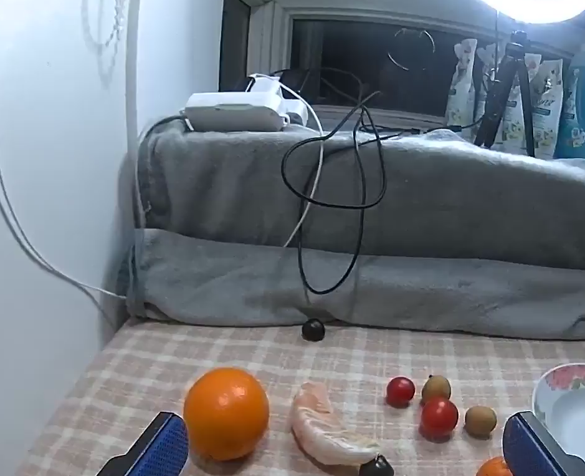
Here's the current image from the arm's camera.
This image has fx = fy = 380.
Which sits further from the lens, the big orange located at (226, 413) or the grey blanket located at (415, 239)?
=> the grey blanket
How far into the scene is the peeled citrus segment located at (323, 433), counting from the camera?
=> about 9.7 in
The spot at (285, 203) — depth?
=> about 17.4 in
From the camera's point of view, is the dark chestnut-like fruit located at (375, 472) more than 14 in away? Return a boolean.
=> false
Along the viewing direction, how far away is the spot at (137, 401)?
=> about 12.1 in
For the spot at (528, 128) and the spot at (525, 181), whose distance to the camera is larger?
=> the spot at (528, 128)
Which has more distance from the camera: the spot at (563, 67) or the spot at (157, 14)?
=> the spot at (563, 67)
